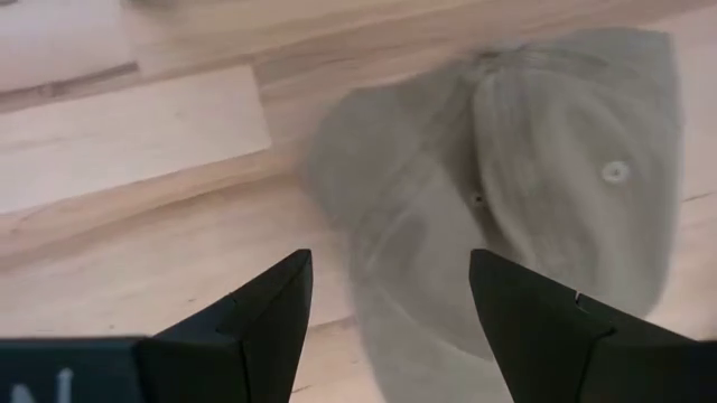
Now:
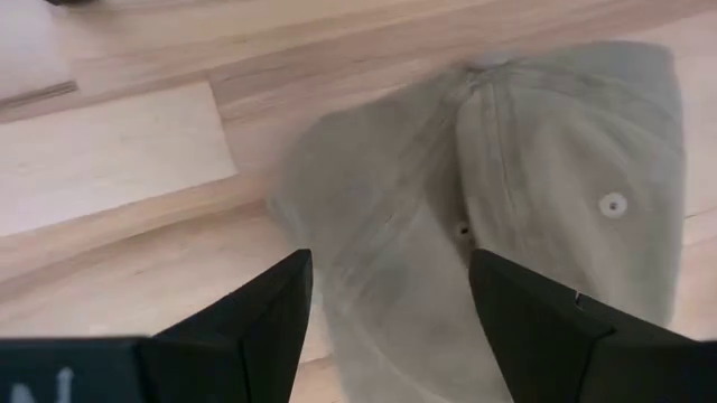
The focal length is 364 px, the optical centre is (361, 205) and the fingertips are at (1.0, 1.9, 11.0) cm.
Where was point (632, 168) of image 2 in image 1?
[632, 139]
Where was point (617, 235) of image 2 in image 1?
[619, 199]
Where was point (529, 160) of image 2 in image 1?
[539, 132]
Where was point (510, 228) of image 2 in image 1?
[521, 194]
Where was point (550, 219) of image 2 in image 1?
[558, 185]
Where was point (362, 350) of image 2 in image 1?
[382, 308]
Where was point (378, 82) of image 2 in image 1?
[401, 66]
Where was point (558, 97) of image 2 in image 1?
[565, 78]
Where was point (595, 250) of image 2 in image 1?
[598, 212]
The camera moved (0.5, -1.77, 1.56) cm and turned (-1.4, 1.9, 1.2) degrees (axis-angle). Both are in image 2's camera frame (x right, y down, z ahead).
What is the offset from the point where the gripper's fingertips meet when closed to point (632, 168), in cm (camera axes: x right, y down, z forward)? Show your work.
Match in image 1: (632, 139)
Lens distortion: small
Corrected for the turn = (632, 139) rotated by (1.4, -1.9, -1.2) degrees = (613, 126)
Disparity in y = 126 - 168 = -42 px
Pixels from centre = 126 - 205 = -79 px
Depth = (focal length * move down - pixels from centre * move ahead) / disparity = (364 * (-1.77) - (-79) * 1.56) / (-42) = (-644.28 - (-123.24)) / (-42) = -521.04 / (-42) = 12.4 cm
Right of the camera ≈ 9.4 cm
Down from the camera ≈ -1.3 cm
From the fingertips = (right, down, depth) - fingertips = (9.4, -1.3, 12.4) - (1.0, 1.9, 11.0) = (8.4, -3.2, 1.4) cm
Would the fingertips close on that exact spot? no
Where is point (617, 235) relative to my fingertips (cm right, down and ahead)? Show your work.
Match in image 1: (619, 199)
Lens distortion: small
Corrected for the turn = (619, 199) rotated by (1.4, -1.9, -1.2) degrees = (601, 185)
Disparity in y = 185 - 235 = -50 px
Pixels from centre = 185 - 205 = -20 px
Depth = (focal length * move down - pixels from centre * move ahead) / disparity = (364 * (-1.77) - (-20) * 1.56) / (-50) = (-644.28 - (-31.2)) / (-50) = -613.08 / (-50) = 12.3 cm
Right of the camera ≈ 8.8 cm
Down from the camera ≈ 1.0 cm
From the fingertips = (right, down, depth) - fingertips = (8.8, 1.0, 12.3) - (1.0, 1.9, 11.0) = (7.8, -0.9, 1.3) cm
Would the fingertips close on that exact spot? no
